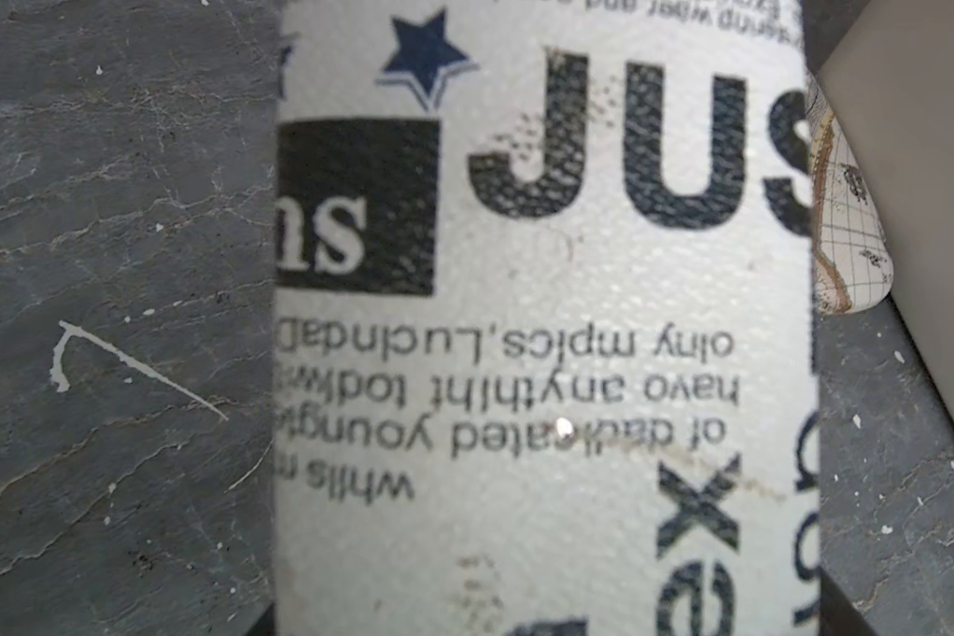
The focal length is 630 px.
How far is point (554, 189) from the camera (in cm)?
6.2
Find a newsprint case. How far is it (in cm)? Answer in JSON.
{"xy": [543, 244], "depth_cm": 6.1}
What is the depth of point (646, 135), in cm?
6.4
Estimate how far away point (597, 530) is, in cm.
6.1
